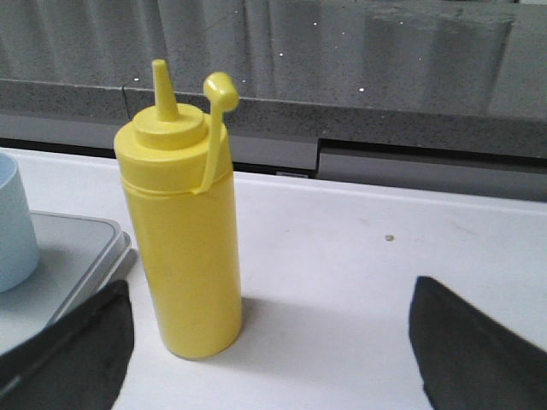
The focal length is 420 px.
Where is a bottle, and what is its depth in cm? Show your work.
Position in the image: (173, 155)
Opposite edges: (129, 209), (234, 208)
Apparent size = √((234 - 129)² + (209 - 208)²) = 105 px
Actual size ≈ 5.6 cm
Distance from the camera = focal length · actual size / apparent size = 420 · 5.6 / 105 = 22.4 cm
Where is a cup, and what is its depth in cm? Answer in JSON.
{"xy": [20, 254], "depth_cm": 29.9}
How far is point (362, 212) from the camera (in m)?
0.444
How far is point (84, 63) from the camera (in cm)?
55.9
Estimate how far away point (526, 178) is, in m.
0.451
